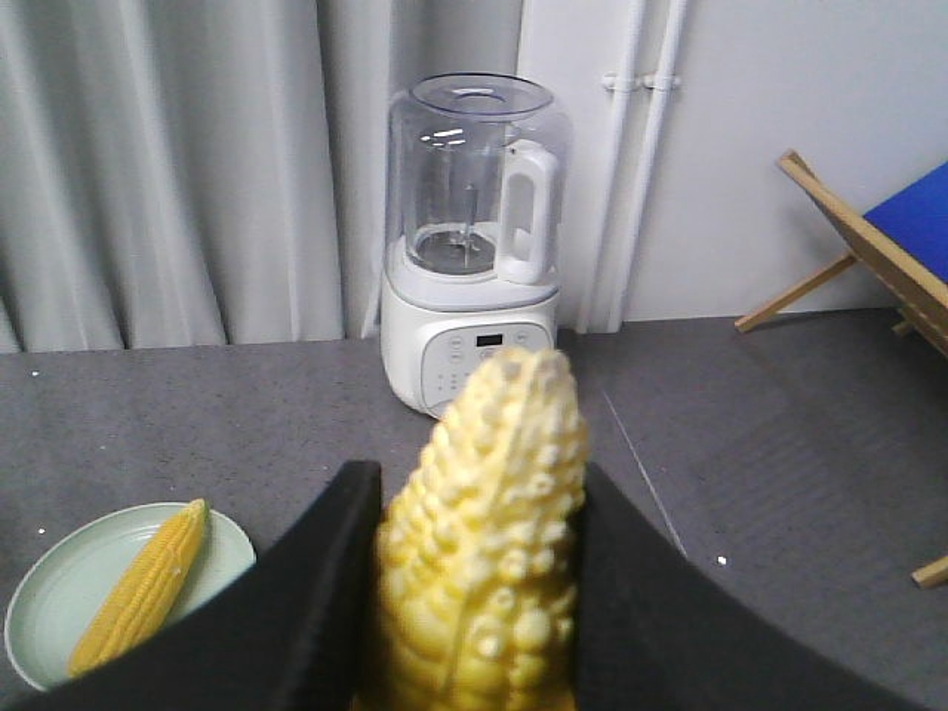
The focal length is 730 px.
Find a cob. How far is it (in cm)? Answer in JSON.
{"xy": [476, 591], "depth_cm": 8.2}
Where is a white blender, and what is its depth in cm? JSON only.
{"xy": [455, 228], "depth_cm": 79.1}
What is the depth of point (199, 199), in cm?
87.8
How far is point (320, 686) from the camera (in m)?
0.06
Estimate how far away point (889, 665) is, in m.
0.63
